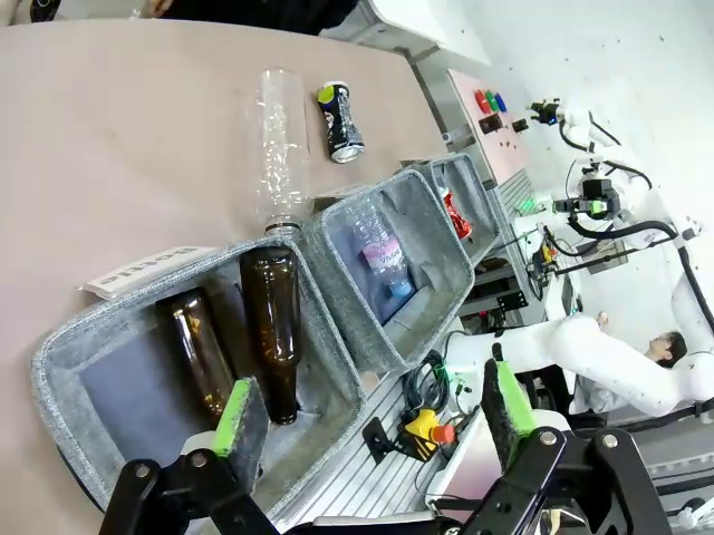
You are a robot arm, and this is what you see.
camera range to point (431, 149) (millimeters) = 968
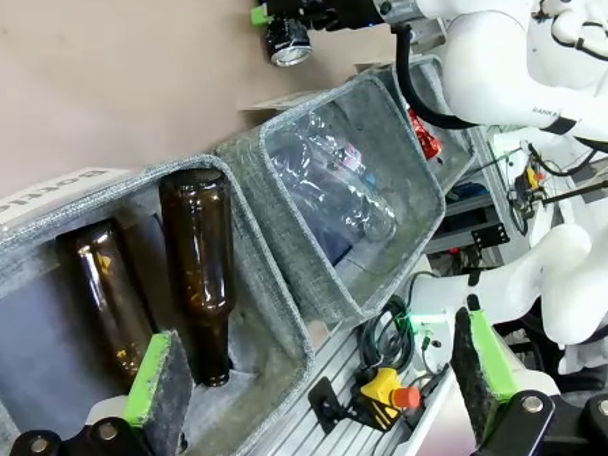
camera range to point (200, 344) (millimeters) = 405
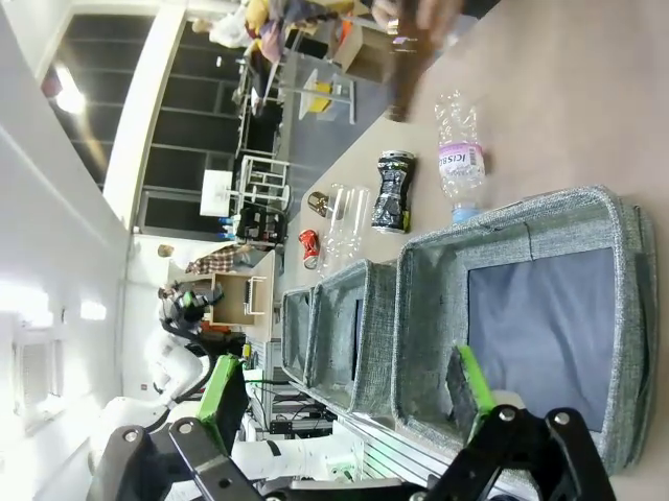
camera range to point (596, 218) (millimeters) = 271
